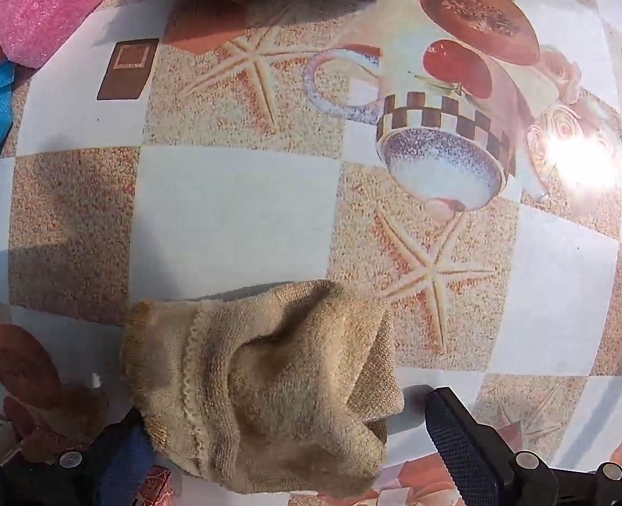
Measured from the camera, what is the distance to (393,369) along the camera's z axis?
9.6 centimetres

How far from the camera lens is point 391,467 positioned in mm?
112

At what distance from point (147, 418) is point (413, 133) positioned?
122 millimetres

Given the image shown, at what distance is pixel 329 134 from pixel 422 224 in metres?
0.040

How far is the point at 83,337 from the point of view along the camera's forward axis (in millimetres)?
105

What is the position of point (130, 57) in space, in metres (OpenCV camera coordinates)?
(-0.064, -0.074, 0.096)

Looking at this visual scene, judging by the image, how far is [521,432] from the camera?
112 mm

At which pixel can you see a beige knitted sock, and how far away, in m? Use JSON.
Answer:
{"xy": [262, 387], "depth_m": 0.084}

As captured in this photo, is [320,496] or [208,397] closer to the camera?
[208,397]

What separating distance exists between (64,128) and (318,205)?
0.101m

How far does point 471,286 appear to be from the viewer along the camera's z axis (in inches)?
4.17

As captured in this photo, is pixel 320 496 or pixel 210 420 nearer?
pixel 210 420

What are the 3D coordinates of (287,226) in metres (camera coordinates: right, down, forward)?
(-0.007, -0.008, 0.103)

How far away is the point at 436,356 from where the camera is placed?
0.108 meters

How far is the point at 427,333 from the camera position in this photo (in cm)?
10.7

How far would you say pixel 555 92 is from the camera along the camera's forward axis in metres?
0.100

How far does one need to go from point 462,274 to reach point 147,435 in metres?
0.118
